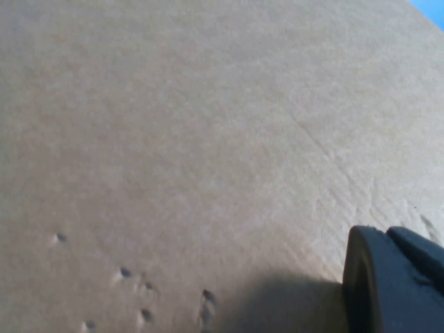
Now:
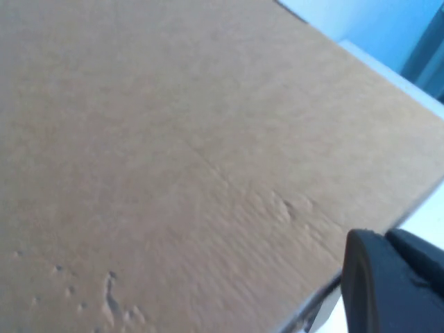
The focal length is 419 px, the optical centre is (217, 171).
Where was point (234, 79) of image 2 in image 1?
[336, 44]
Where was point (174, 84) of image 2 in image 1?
[266, 34]
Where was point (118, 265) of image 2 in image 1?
[216, 279]
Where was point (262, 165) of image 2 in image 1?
[385, 159]
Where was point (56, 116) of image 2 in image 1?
[116, 41]
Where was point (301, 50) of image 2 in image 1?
[404, 28]
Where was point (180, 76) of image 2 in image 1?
[272, 26]
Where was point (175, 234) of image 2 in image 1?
[289, 241]
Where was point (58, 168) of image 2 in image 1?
[121, 116]
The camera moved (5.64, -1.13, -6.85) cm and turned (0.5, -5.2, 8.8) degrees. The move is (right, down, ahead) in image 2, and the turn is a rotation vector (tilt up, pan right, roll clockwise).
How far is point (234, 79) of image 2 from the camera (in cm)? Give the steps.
Match in image 1: (336, 44)
Lens distortion: small
Corrected for the turn = (336, 44) rotated by (-0.5, 5.2, -8.8) degrees = (356, 24)
Disparity in x = 356 − 234 = 122 px
Pixels from centre = 356 − 217 = 139 px
Depth = (focal length × move right − pixels from centre × move ahead) / disparity = (419 × 5.64 − 139 × (-6.85)) / 122 = (2363.16 − (-952.15)) / 122 = 3315.31 / 122 = 27.2 cm
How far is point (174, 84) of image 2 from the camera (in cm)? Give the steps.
Match in image 1: (266, 34)
Lens distortion: small
Corrected for the turn = (266, 34) rotated by (-0.5, 5.2, -8.8) degrees = (283, 27)
Disparity in x = 283 − 174 = 109 px
Pixels from centre = 283 − 217 = 66 px
Depth = (focal length × move right − pixels from centre × move ahead) / disparity = (419 × 5.64 − 66 × (-6.85)) / 109 = (2363.16 − (-452.1)) / 109 = 2815.26 / 109 = 25.8 cm
